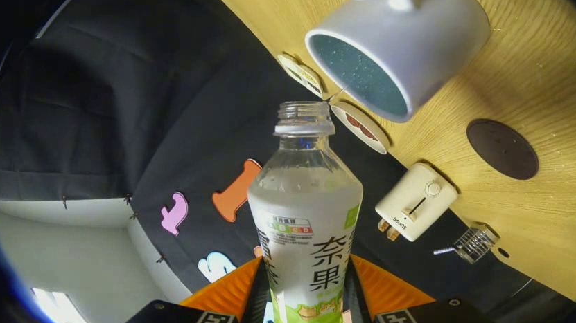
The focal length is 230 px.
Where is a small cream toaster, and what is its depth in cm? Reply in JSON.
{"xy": [415, 200], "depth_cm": 44.8}
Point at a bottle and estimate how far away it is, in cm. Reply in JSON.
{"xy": [306, 229], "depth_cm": 9.5}
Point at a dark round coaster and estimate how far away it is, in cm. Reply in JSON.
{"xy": [502, 149], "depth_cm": 19.8}
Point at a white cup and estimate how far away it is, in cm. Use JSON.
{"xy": [405, 40], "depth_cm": 9.0}
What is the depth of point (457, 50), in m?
0.096
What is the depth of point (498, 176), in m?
0.263
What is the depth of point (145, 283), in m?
2.000
